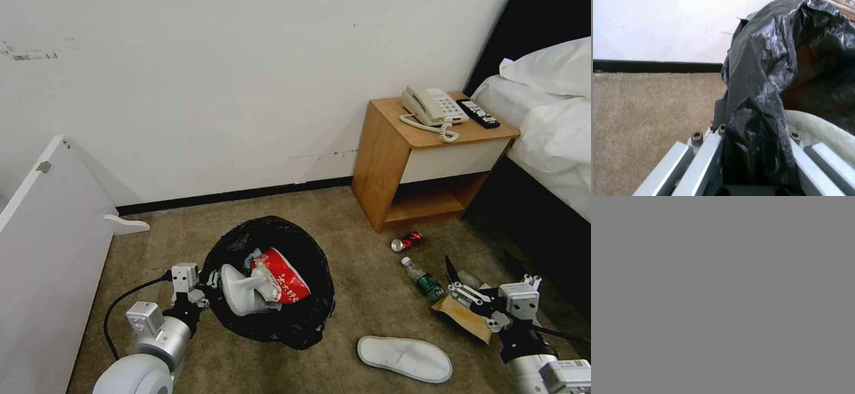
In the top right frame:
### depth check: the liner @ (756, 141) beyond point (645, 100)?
No.

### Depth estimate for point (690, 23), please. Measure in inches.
Maybe 25.0 inches.

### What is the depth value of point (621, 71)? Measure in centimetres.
It's about 62.6 centimetres away.

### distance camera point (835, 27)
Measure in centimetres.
I'd say 15.6 centimetres.

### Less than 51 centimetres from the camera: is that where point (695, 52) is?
No.

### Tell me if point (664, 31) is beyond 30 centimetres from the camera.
Yes.

